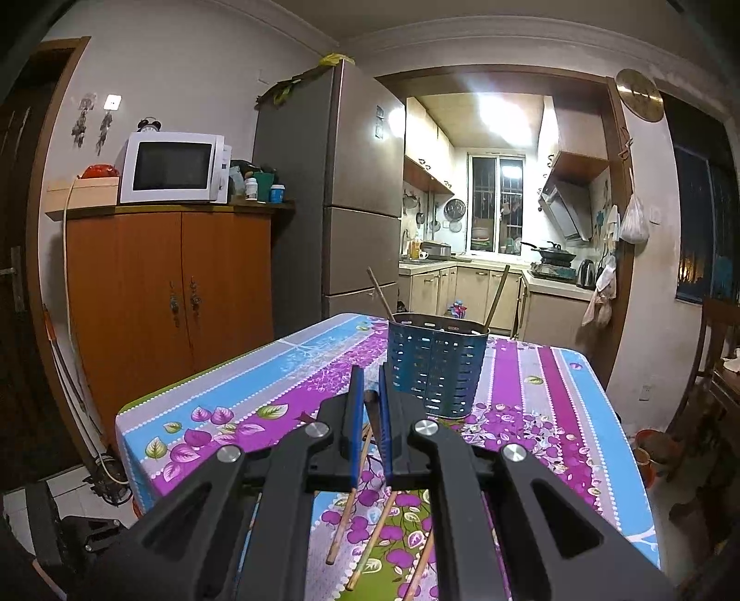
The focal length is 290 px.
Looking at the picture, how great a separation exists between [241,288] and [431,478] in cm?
108.8

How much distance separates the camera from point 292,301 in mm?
1210

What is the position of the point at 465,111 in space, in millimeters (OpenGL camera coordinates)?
(916, 1886, -2164)

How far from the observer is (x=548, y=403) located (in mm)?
418

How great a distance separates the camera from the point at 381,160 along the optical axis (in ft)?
4.01

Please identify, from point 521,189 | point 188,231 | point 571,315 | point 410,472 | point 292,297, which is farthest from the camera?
point 521,189

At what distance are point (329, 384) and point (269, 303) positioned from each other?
765 millimetres

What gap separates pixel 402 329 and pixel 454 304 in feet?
9.09

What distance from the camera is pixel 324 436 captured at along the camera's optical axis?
74 millimetres

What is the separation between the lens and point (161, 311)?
72.7 cm

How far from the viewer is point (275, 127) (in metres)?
1.15

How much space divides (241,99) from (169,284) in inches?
43.15

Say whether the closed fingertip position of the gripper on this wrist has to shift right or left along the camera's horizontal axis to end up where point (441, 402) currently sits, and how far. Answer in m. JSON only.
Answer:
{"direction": "right", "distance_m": 0.104}

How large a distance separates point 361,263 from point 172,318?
0.80 m

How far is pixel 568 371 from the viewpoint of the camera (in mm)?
530

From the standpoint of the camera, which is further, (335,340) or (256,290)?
(256,290)

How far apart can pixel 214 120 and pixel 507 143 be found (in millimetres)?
3180

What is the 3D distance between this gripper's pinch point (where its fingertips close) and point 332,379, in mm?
404

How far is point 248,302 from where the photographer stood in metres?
1.05

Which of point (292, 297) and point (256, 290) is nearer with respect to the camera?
point (256, 290)

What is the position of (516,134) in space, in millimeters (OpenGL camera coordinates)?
(1618, 1910, -2428)

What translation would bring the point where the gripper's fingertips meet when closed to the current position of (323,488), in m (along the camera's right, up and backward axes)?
(-0.014, -0.012, 0.066)

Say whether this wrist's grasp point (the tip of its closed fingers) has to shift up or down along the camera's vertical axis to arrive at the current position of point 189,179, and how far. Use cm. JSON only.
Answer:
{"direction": "up", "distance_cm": 44.6}

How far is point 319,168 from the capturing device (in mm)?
1027

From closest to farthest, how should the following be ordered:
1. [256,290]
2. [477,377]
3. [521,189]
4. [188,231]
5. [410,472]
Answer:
[410,472] < [477,377] < [188,231] < [256,290] < [521,189]

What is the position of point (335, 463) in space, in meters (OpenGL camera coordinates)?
(-0.010, -0.042, -0.067)

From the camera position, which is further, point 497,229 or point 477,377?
point 497,229
